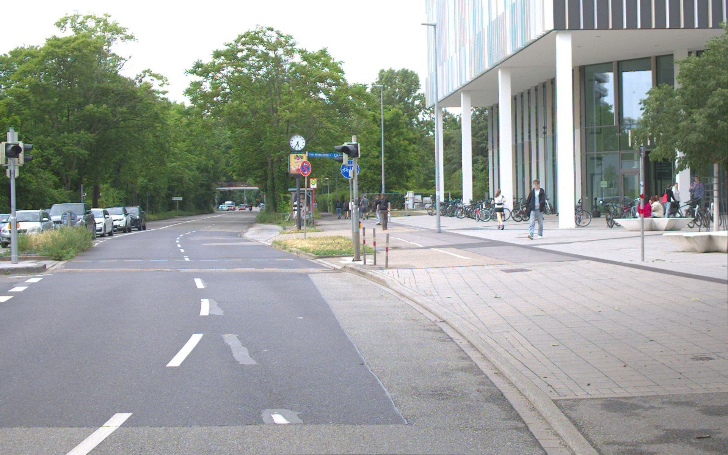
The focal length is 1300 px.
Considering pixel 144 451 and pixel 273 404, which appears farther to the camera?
pixel 273 404

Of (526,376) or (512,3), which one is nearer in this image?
(526,376)

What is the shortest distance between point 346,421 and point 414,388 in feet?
5.55

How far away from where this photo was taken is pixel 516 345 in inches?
535

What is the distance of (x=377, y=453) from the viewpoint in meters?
7.87

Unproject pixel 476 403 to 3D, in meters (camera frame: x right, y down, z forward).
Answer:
(0.88, 1.37, 9.93)

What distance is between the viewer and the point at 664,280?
826 inches

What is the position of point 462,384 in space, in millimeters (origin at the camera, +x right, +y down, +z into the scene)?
(847, 1347, 10883)

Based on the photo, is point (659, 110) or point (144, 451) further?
point (659, 110)

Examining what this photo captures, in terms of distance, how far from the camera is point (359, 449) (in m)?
8.03

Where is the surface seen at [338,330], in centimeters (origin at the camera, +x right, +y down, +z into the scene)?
(-28, 129, 1571)

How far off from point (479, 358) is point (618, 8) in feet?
140

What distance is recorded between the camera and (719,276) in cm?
2103

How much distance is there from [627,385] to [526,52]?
5350 centimetres

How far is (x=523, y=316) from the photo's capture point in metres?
16.7

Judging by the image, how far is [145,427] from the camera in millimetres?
8861

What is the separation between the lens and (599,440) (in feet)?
27.2

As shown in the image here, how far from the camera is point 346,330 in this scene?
50.7 feet

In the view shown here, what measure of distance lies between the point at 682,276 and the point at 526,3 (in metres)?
40.4

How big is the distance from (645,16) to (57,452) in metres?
48.5

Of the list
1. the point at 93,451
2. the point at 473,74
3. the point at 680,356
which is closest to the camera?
the point at 93,451

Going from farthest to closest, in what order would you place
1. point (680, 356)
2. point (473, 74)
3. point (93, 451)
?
1. point (473, 74)
2. point (680, 356)
3. point (93, 451)

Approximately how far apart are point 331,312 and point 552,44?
4280 cm
